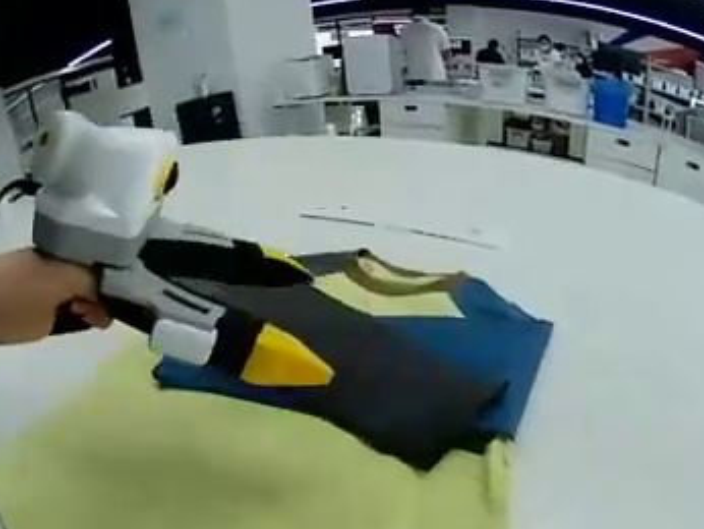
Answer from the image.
Between the spot at pixel (x=200, y=377) and the spot at pixel (x=98, y=468), how far is it?
A: 0.111 metres B: 0.057 metres
A
closer one? the spot at pixel (x=405, y=346) / the spot at pixel (x=601, y=159)
A: the spot at pixel (x=405, y=346) B: the spot at pixel (x=601, y=159)
A
Estimate the distance that separates the spot at pixel (x=595, y=251) and the spot at pixel (x=405, y=346).
A: 0.350 metres B: 0.535 metres
A
Next, the distance between the spot at pixel (x=196, y=31) and the spot at pixel (x=145, y=346).
A: 1.891 metres B: 2.898 metres C: 4.442 metres
B
Roughly how much farther back than the spot at pixel (x=595, y=251) is the spot at pixel (x=196, y=31)?
A: 1.239 metres B: 5.335 metres C: 2.015 metres D: 3.279 metres
C
